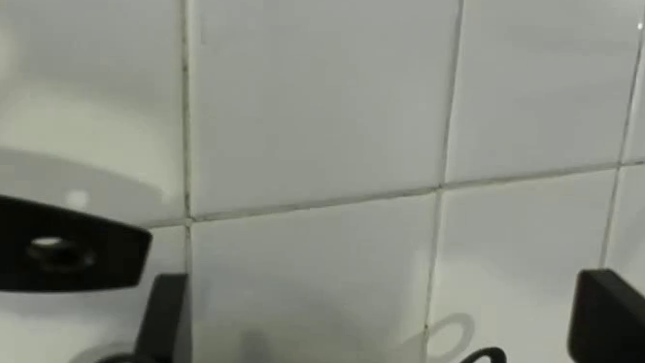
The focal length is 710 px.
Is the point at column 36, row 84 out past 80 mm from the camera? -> Yep.
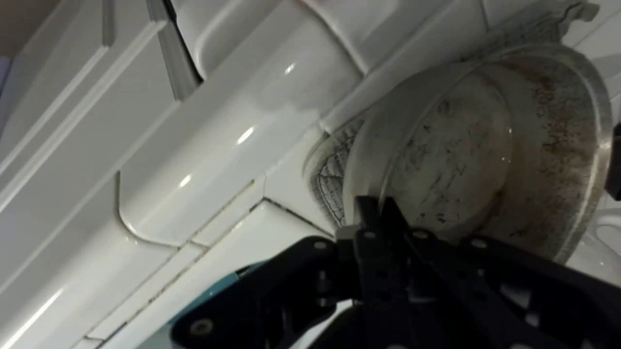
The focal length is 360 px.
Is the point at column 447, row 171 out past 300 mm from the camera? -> Nope.
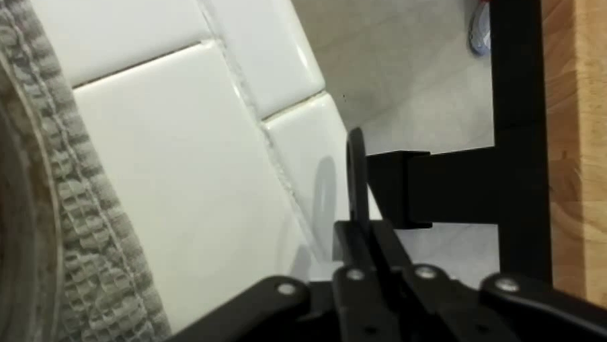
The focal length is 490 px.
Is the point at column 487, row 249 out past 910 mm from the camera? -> Yep.
